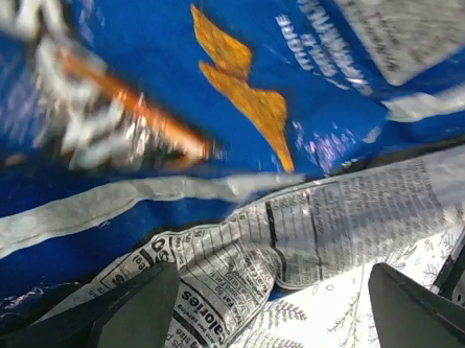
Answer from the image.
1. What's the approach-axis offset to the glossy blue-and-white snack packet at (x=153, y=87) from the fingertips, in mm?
40 mm along the approach axis.
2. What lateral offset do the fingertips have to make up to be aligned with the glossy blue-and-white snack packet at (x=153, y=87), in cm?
3.9 cm left to line up with the glossy blue-and-white snack packet at (x=153, y=87).
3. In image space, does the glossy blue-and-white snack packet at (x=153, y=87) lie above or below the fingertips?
The glossy blue-and-white snack packet at (x=153, y=87) appears above the fingertips in the image.
